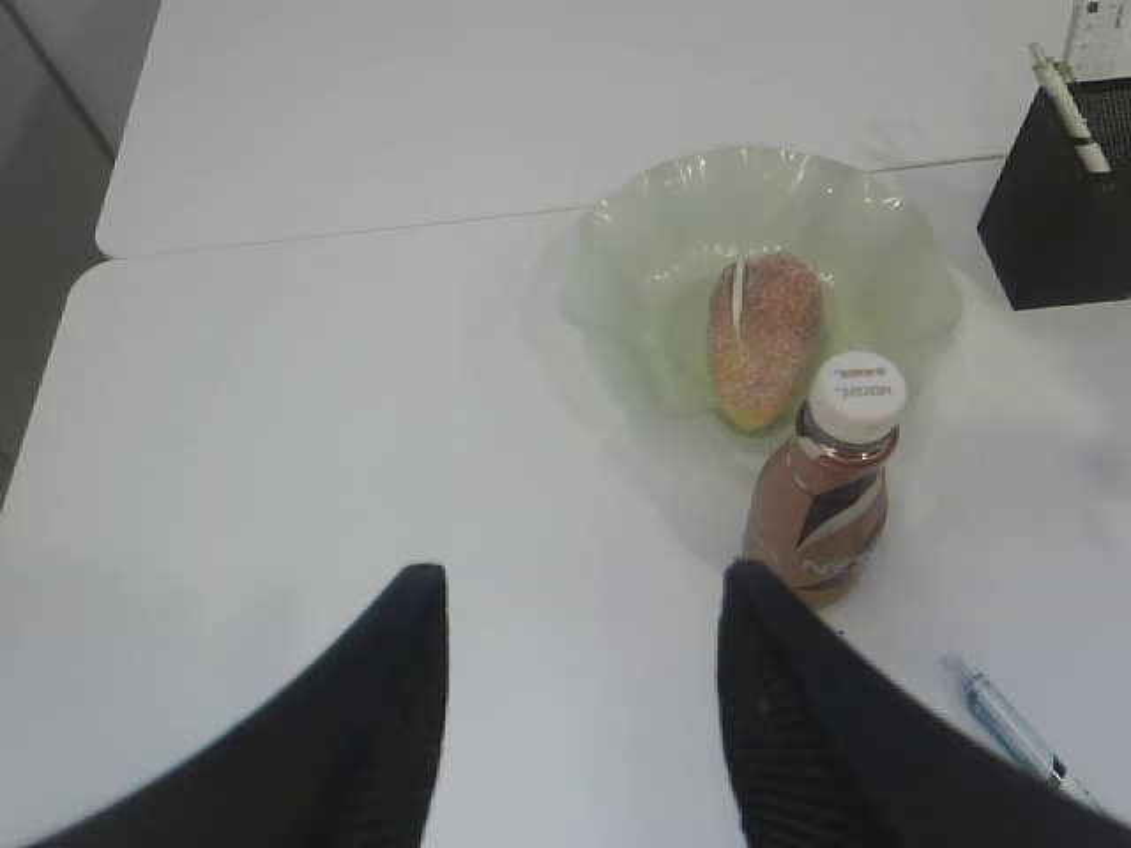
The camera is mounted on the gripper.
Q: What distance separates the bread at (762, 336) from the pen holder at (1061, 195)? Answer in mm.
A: about 179 mm
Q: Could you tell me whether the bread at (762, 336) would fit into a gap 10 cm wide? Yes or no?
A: yes
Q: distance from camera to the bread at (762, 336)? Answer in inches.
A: about 18.1 in
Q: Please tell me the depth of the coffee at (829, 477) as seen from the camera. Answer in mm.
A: about 337 mm
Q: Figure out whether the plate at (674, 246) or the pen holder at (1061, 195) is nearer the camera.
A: the pen holder
